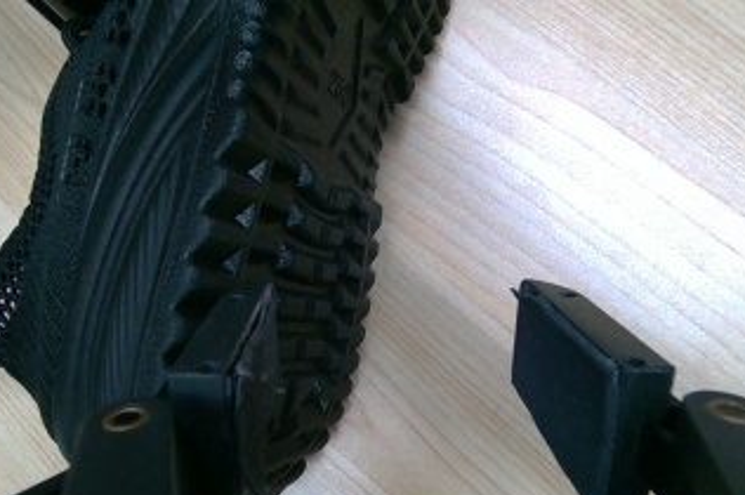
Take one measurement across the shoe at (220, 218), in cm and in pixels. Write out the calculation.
True span ~ 10.0 cm
Endpoints: (39, 172), (373, 257)
Span in pixels = sqrt((373 - 39)**2 + (257 - 172)**2) = 345 px
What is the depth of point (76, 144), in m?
0.114
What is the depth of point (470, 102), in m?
0.179
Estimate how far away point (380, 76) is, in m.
0.145
